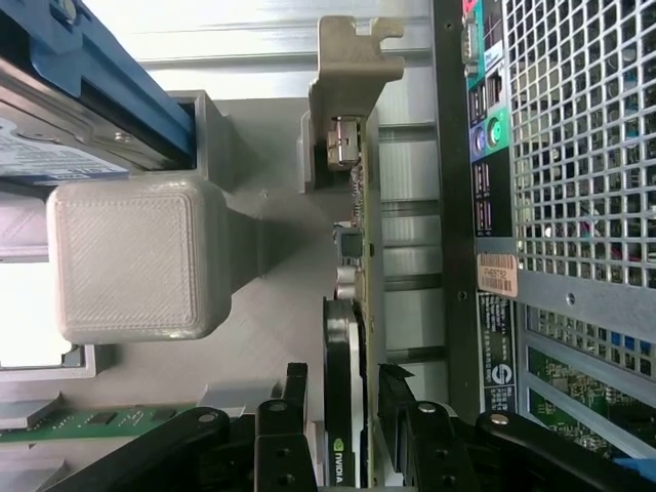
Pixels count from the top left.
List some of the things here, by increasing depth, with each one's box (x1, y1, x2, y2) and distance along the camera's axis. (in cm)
1. green circuit board: [0, 404, 194, 446]; 19.2 cm
2. green circuit board: [528, 348, 651, 457]; 20.4 cm

